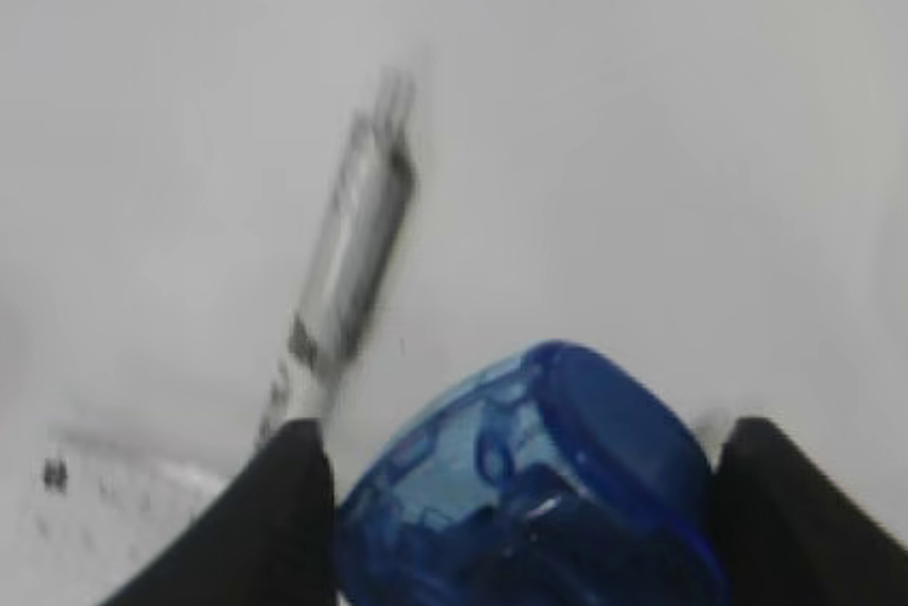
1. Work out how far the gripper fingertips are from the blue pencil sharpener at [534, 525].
0.7 in
